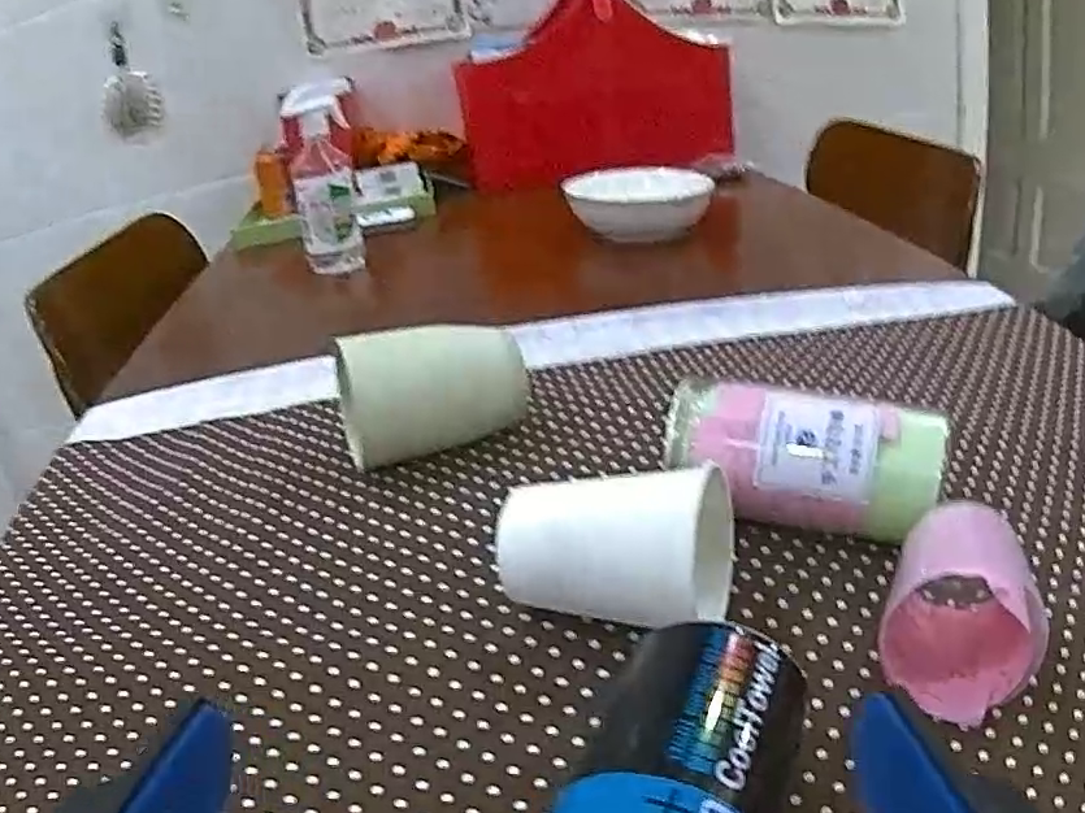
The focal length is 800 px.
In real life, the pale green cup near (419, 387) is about 0.113 metres long.
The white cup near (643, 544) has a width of 0.059 metres.
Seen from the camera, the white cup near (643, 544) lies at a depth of 0.303 metres.
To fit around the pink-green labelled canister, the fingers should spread 0.062 metres.
